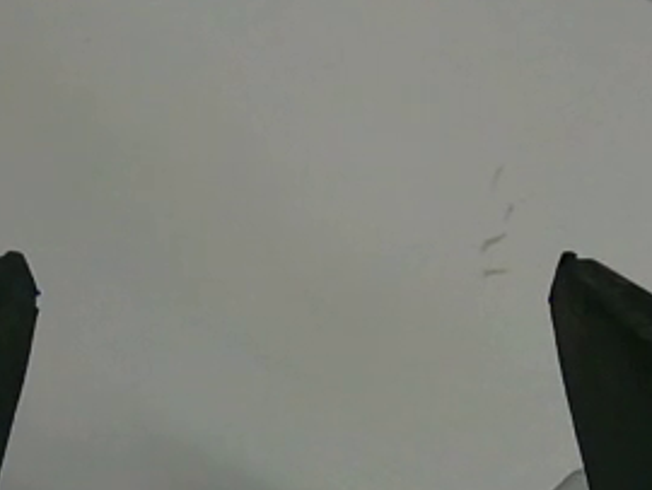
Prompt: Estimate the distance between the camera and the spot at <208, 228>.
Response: Approx. 46.0 cm

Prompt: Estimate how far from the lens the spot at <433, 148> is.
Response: Approx. 51.0 cm

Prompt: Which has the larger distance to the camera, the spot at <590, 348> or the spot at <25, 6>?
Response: The spot at <25, 6>

